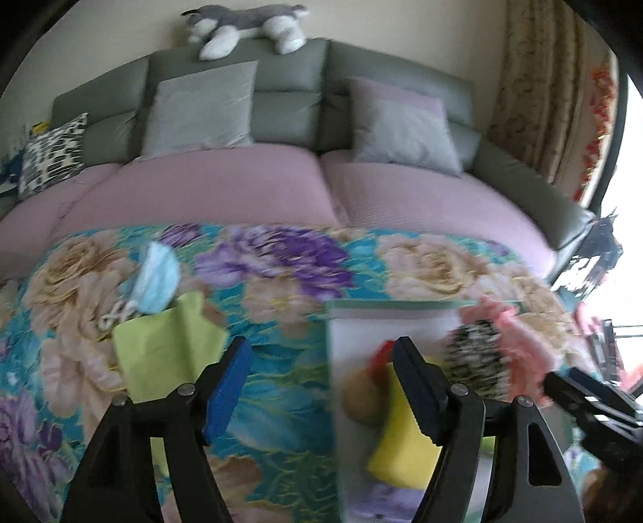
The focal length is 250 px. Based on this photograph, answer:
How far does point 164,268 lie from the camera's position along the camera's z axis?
0.24 meters

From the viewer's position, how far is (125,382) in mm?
168

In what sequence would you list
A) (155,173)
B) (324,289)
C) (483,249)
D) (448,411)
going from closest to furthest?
(448,411)
(324,289)
(483,249)
(155,173)

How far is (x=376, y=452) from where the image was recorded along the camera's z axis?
0.12 m

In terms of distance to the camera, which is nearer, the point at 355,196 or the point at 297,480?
the point at 297,480

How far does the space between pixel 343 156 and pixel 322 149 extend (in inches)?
5.94

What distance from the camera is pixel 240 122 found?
0.65 metres

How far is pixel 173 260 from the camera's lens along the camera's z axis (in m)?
0.25

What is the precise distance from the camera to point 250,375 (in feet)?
0.67

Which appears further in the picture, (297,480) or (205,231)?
(205,231)

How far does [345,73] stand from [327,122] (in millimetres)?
253

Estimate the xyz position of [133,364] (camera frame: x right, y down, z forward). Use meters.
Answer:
(-0.185, 0.087, 0.181)

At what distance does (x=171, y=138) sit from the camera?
0.59 m

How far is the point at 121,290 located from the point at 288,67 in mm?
961

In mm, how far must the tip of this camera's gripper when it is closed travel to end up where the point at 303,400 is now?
99

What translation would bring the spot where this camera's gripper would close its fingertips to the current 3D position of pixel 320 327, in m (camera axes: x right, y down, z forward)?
(0.001, 0.018, 0.123)

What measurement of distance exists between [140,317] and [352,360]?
22.1cm

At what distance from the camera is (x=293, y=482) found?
14.3 cm

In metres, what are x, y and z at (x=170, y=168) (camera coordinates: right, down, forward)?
(-0.392, -0.284, 0.518)

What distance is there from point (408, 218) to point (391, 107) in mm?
484

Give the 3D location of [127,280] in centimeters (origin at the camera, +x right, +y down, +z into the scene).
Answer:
(-23.3, 0.4, 23.2)

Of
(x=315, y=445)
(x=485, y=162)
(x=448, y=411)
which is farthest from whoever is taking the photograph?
(x=485, y=162)

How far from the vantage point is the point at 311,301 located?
0.910 feet

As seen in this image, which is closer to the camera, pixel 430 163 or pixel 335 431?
pixel 335 431

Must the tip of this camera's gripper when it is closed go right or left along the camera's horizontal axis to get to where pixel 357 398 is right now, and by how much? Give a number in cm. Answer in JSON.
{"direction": "right", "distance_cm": 3.1}

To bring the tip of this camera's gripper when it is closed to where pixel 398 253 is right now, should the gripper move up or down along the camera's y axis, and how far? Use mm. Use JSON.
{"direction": "up", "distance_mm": 70}

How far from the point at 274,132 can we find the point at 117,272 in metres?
0.73
